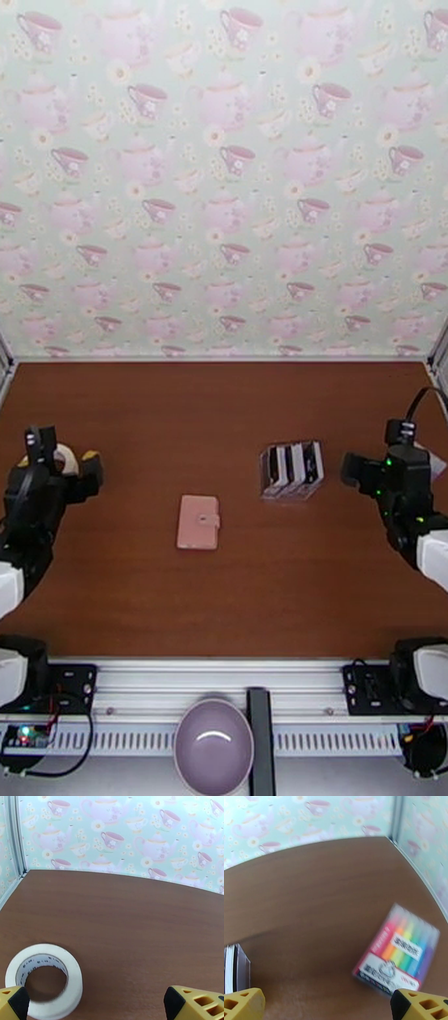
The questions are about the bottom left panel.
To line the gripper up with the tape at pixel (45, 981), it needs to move 0.088 meters left.
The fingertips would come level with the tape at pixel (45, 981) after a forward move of 0.098 meters.
